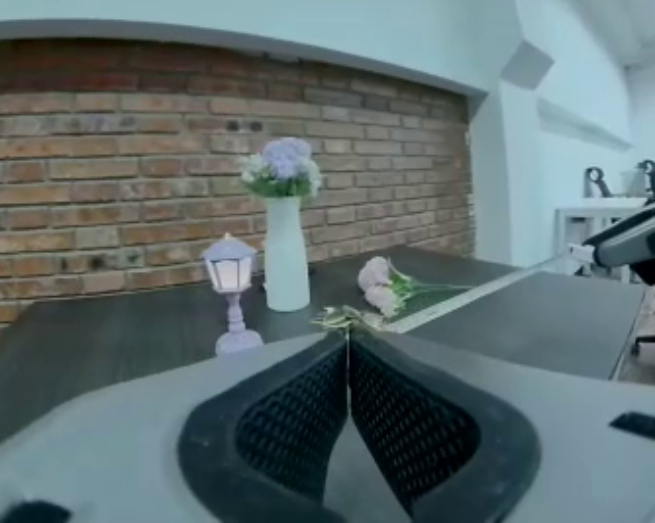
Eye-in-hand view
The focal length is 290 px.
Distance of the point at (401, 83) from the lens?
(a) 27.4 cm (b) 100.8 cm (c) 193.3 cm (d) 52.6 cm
b
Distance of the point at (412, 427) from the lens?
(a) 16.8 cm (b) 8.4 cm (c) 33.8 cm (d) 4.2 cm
b
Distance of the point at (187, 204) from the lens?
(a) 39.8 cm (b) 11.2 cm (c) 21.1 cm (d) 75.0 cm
d
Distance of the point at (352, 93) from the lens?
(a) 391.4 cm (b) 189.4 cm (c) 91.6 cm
c
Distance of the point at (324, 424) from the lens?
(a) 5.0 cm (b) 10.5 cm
b
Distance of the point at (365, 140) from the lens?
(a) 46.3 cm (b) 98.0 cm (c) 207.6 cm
b
